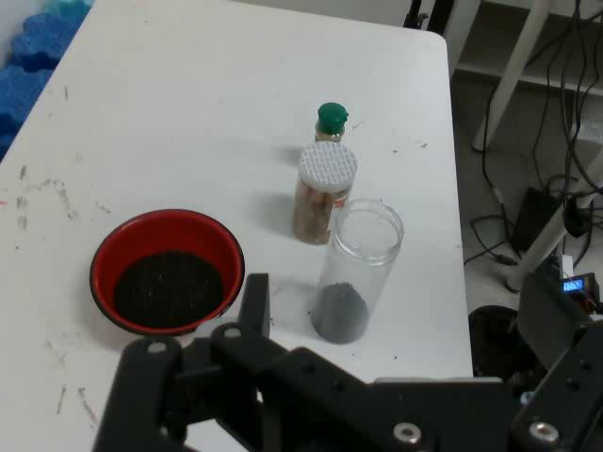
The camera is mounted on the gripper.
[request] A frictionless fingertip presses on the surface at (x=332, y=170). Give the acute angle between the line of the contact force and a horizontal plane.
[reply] 88 deg.
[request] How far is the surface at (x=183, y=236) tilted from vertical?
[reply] 23 deg.
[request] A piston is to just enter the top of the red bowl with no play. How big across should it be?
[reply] 14.3 cm.
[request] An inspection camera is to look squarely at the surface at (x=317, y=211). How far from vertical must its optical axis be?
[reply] 85 deg.
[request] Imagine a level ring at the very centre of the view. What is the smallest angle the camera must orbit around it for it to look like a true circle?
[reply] 37 deg.
